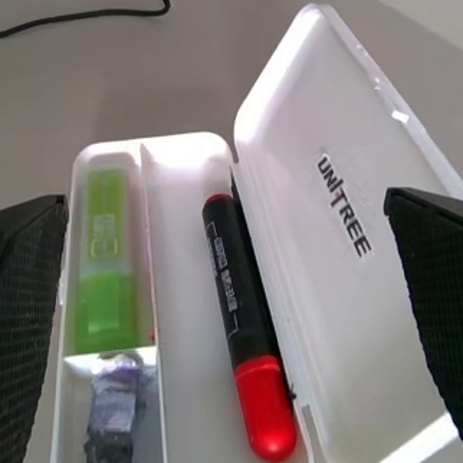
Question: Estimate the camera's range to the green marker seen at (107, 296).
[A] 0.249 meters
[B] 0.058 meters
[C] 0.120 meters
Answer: A

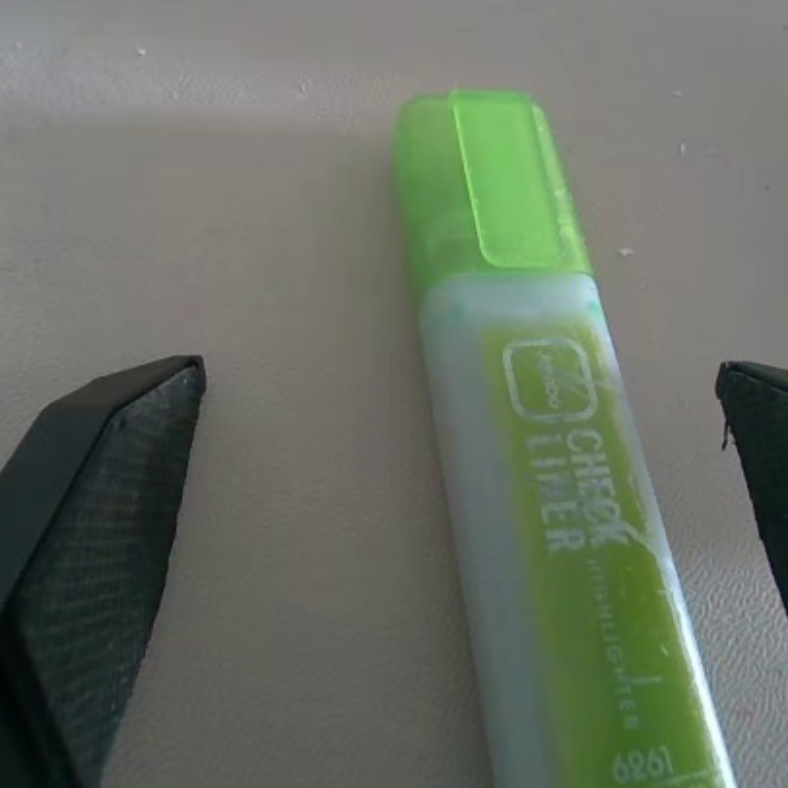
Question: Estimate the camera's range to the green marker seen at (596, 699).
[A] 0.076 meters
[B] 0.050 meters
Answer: A

